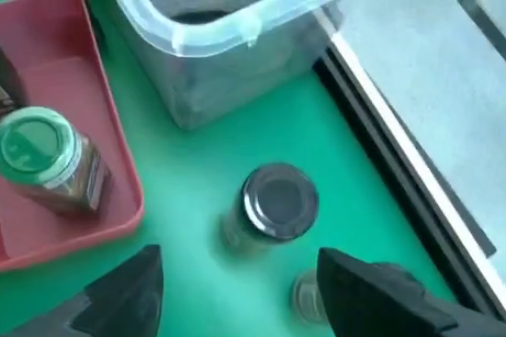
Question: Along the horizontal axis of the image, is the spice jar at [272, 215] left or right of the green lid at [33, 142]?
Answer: right

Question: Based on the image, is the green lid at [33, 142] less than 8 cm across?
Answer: yes

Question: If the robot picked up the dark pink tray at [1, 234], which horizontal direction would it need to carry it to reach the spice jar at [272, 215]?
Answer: right

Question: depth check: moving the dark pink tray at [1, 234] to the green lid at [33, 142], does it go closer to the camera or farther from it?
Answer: closer

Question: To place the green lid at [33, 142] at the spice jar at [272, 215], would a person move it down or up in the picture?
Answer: down

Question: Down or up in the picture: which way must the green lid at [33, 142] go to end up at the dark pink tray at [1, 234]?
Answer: down

